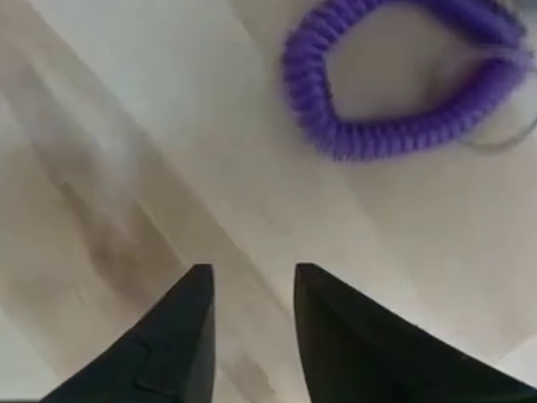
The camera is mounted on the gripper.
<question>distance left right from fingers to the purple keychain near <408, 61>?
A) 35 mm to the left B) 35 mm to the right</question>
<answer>B</answer>
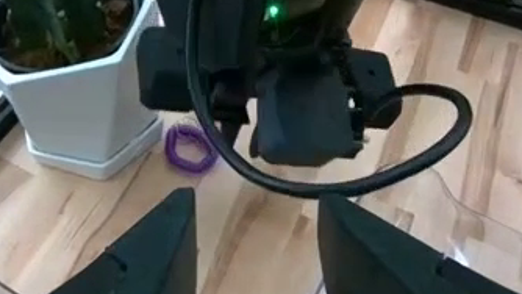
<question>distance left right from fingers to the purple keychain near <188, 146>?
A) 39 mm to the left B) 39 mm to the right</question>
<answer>A</answer>
